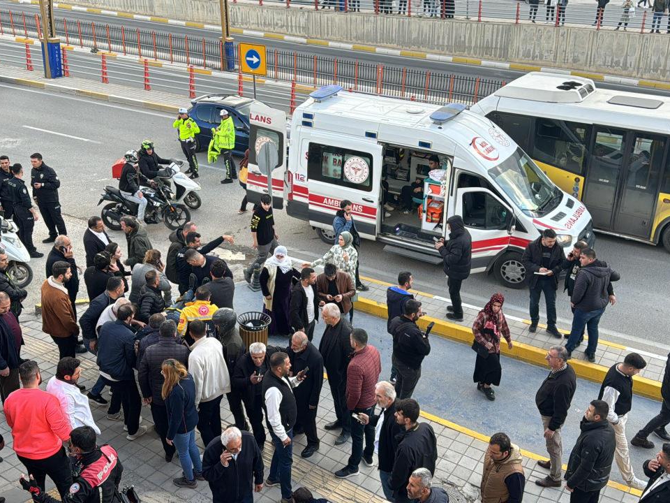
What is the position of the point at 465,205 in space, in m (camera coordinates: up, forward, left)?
(0.77, 12.35, -2.15)

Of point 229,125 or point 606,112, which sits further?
point 229,125

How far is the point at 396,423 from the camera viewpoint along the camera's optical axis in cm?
666

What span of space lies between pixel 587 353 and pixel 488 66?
20367mm

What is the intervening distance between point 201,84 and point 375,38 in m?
8.91

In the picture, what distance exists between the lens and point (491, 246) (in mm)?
12322

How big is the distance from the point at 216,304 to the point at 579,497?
180 inches

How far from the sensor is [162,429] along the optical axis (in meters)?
7.74

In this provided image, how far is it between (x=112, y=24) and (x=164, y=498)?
34.6 meters

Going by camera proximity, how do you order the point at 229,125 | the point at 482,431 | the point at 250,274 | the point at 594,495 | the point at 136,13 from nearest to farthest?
the point at 594,495, the point at 482,431, the point at 250,274, the point at 229,125, the point at 136,13

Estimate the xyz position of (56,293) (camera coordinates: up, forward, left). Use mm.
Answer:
(-479, 8442, 3211)

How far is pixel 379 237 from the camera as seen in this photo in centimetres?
1321

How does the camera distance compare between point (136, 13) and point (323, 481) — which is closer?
point (323, 481)

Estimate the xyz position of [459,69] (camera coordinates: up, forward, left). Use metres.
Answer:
(6.83, 28.00, -4.67)

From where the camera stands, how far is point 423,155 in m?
12.9

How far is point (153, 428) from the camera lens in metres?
8.42

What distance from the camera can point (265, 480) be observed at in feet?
25.5

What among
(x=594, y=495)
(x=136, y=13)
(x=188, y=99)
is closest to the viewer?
(x=594, y=495)

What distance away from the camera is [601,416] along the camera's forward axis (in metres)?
6.67

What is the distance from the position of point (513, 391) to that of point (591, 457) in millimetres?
2916

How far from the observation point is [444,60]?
29445 mm

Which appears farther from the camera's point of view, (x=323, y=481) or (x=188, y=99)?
(x=188, y=99)

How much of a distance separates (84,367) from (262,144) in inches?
237
